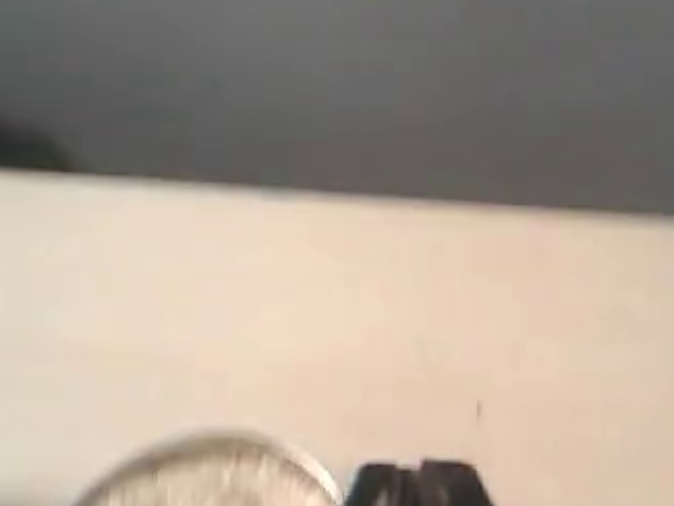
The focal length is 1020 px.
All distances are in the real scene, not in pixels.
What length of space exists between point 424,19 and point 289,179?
0.247 m

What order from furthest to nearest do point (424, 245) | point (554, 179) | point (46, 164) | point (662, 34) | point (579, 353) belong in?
point (46, 164) → point (554, 179) → point (662, 34) → point (424, 245) → point (579, 353)

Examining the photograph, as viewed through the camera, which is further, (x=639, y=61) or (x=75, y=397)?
(x=639, y=61)

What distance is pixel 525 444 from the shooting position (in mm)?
555

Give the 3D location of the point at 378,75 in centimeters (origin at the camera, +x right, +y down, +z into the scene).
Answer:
(3.9, -16.4, 94.4)

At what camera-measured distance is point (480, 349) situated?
60.8 centimetres

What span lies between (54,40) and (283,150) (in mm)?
233

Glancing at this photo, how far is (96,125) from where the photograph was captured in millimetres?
1051

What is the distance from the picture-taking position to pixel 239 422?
59.1cm

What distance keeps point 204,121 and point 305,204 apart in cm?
33.5

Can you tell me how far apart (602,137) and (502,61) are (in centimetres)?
12.9

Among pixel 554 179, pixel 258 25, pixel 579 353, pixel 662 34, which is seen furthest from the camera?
pixel 554 179

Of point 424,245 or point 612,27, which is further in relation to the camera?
point 612,27

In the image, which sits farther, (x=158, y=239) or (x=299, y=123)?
(x=299, y=123)

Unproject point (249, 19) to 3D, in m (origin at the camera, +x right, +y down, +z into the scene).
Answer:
(-0.077, -0.207, 0.922)

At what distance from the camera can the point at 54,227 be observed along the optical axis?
734 mm

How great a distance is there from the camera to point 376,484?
10.8cm

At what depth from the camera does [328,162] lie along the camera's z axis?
1.035 metres

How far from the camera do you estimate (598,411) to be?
0.565m

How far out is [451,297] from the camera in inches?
25.23

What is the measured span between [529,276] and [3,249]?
35.8cm

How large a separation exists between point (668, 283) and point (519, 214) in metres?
0.113

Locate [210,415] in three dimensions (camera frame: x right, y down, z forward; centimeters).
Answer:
(-7.2, 9.4, 59.6)
